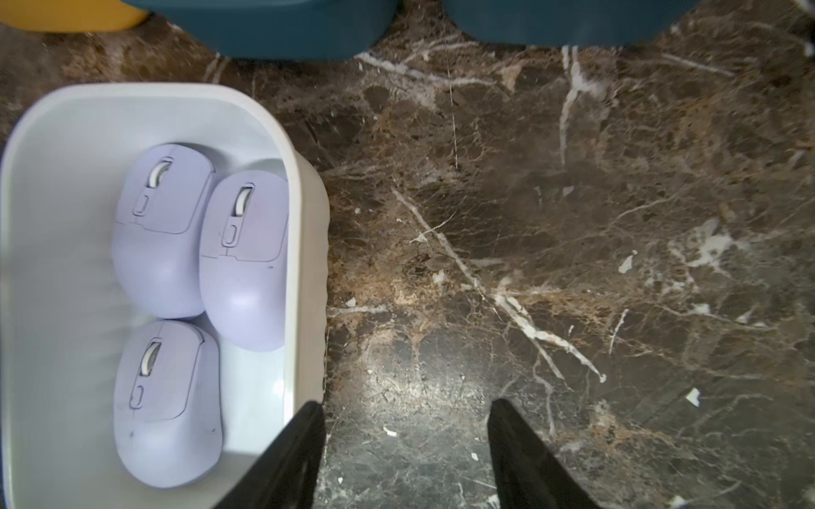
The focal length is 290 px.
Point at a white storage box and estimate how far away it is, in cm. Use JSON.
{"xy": [69, 317], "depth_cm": 18.6}
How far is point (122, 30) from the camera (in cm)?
20.8
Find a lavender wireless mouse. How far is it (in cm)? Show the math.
Pixel: (171, 177)
Edges: (116, 226), (199, 234)
Apparent size = sqrt((199 - 116)^2 + (234 - 226)^2) = 83 px
Physical size: about 4.8 cm
Depth = focal length * physical size / apparent size = 290 * 4.8 / 83 = 16.8 cm
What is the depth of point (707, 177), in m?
0.167
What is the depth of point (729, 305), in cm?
16.8
